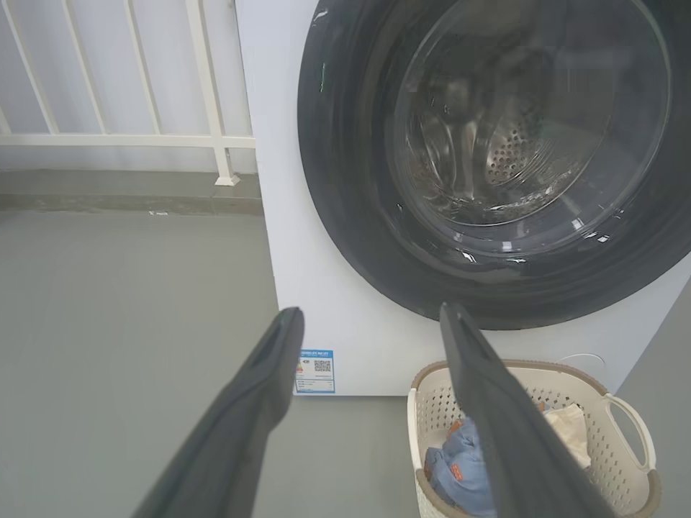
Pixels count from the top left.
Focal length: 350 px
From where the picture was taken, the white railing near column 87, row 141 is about 129.3 centimetres away.
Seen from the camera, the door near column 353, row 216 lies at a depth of 41.6 centimetres.
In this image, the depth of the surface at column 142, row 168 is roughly 145.6 centimetres.
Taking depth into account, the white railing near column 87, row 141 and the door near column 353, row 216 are 129.8 centimetres apart.
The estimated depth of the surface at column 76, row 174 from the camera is 145.3 centimetres.
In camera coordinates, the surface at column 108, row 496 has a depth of 51.8 centimetres.
